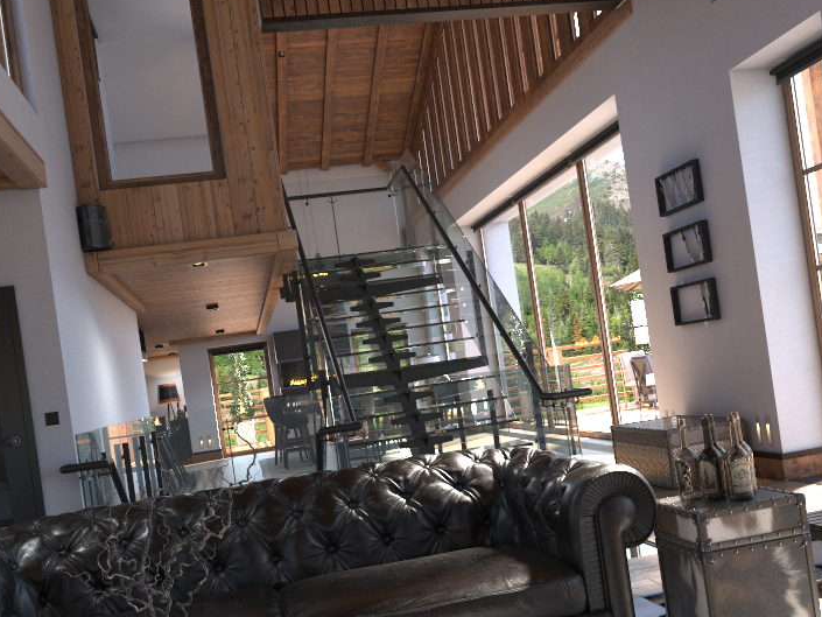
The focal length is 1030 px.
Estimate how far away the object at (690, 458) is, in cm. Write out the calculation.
Edges: (681, 416), (691, 499)
Actual size ≈ 29.5 cm
Apparent size = √((691 - 681)² + (499 - 416)²) = 84 px
Depth = focal length × actual size / apparent size = 1030 × 29.5 / 84 = 361.7 cm
